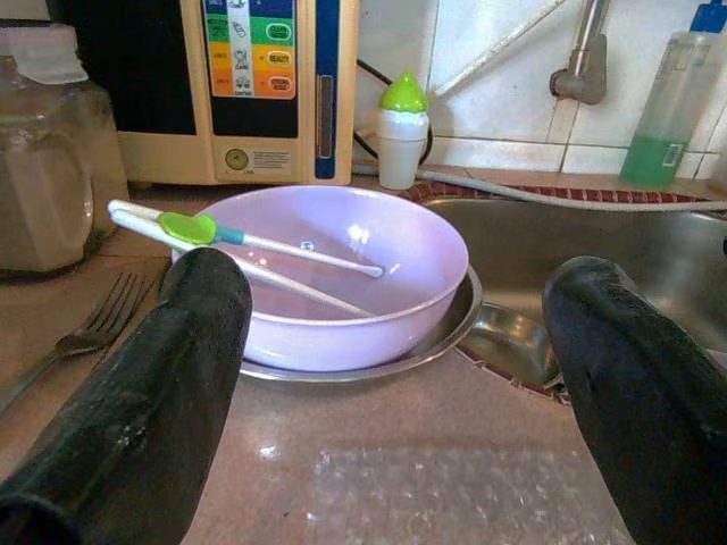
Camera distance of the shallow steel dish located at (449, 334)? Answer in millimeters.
Roughly 239 mm.
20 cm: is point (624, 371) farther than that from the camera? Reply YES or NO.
NO
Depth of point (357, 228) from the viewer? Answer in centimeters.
I'd say 29.5 cm.
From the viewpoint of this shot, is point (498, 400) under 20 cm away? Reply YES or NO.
NO
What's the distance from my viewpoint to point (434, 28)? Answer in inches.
It's roughly 20.3 in from the lens.
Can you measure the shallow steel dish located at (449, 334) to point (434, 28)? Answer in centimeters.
I'd say 41.8 cm.
